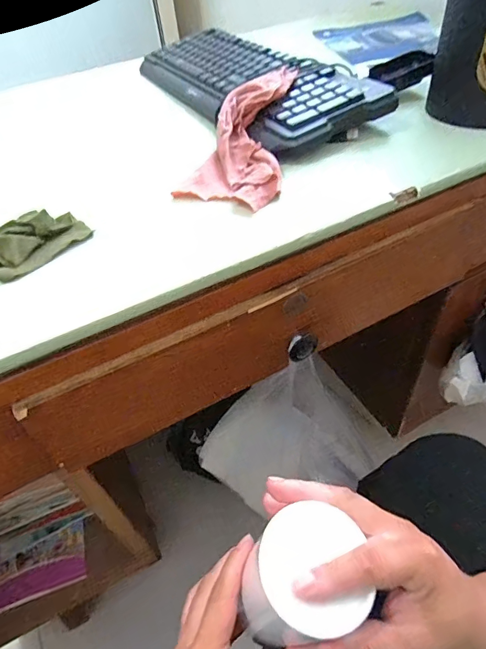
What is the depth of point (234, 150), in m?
0.434
